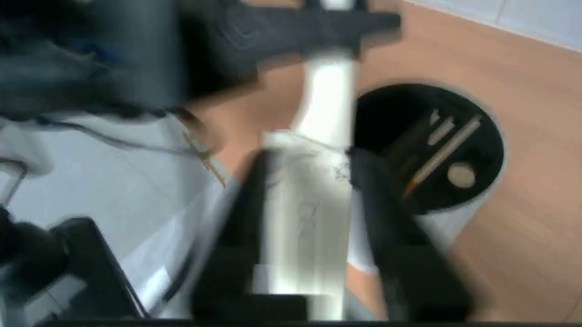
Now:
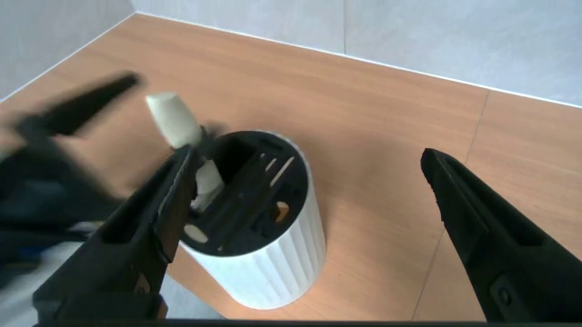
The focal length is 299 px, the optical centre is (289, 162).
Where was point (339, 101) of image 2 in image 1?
[486, 74]
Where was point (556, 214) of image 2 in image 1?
out of view
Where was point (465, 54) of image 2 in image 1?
out of view
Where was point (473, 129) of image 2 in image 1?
out of view
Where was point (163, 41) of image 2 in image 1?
out of view
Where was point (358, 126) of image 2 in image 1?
[508, 106]
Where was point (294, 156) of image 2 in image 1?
[484, 119]
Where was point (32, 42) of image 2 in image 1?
out of view
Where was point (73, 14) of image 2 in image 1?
out of view
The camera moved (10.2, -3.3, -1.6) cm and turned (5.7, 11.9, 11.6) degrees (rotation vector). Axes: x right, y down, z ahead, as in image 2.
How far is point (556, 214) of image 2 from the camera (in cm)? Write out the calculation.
Match in image 1: out of view, so can't triangulate
Depth ≈ 43.6 cm
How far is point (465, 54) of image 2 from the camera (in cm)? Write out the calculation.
Match in image 1: out of view, so can't triangulate
Depth ≈ 54.7 cm
